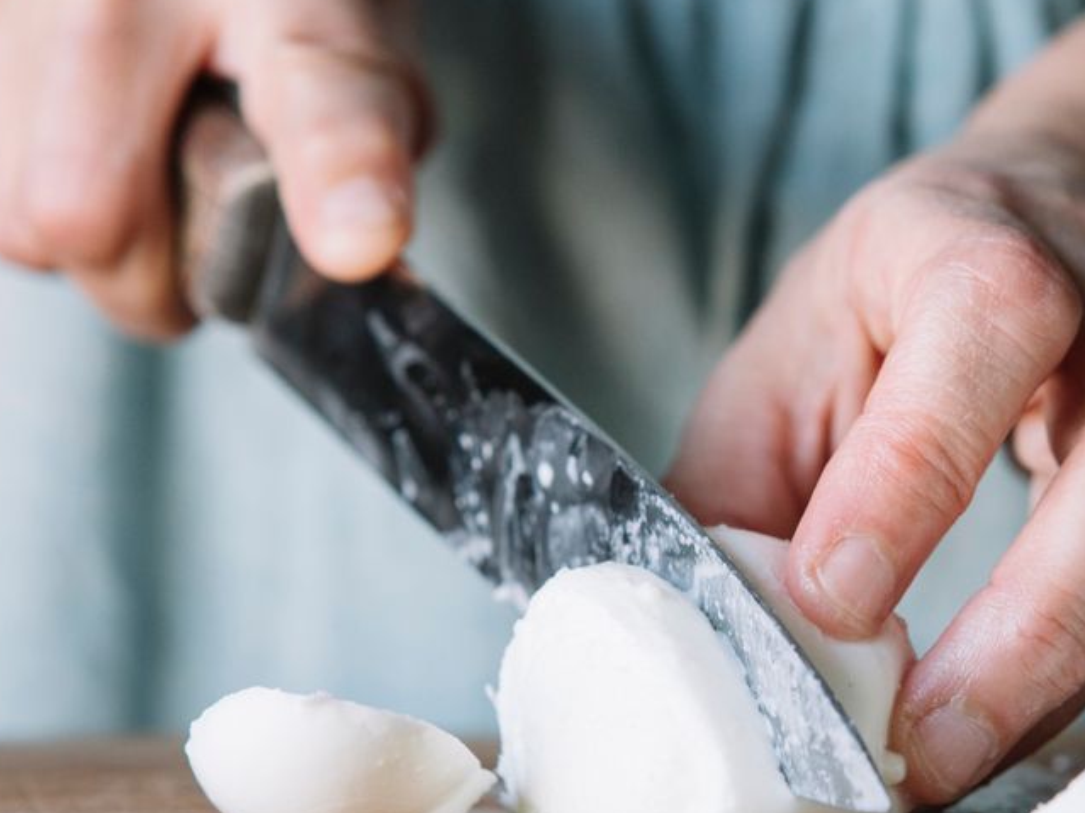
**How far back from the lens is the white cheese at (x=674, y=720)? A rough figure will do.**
44 cm

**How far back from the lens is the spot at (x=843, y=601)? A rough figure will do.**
44 cm

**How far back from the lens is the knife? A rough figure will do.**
51 cm

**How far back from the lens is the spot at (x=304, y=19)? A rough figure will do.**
57 cm

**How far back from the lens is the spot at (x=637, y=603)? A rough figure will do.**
45 cm

